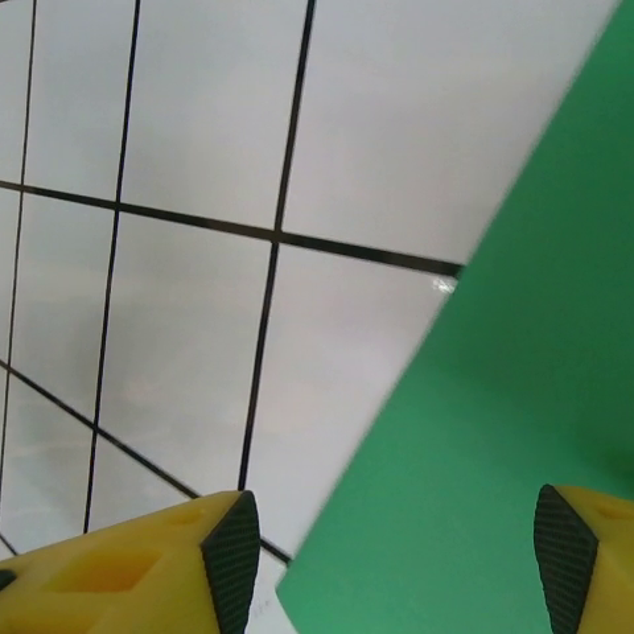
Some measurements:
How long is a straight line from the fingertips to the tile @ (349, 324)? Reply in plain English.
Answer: 2.6 in in a straight line.
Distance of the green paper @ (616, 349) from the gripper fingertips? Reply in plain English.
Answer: I'd put it at 2.2 in.
